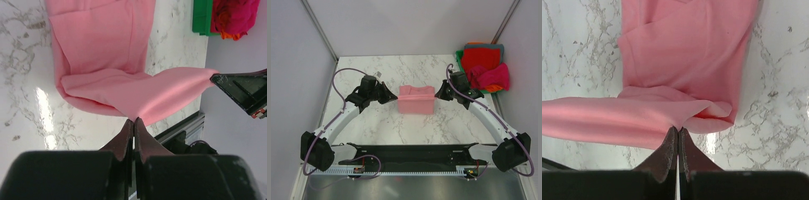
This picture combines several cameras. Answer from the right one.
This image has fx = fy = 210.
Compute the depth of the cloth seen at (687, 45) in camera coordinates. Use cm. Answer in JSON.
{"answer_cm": 32.2}
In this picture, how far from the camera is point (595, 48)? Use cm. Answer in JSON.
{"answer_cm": 42.4}
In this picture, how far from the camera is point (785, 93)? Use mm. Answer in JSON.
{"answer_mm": 264}
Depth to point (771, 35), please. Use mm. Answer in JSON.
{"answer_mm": 263}
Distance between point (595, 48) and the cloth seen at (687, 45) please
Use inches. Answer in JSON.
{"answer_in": 8.3}
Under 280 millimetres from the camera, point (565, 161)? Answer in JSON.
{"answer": false}
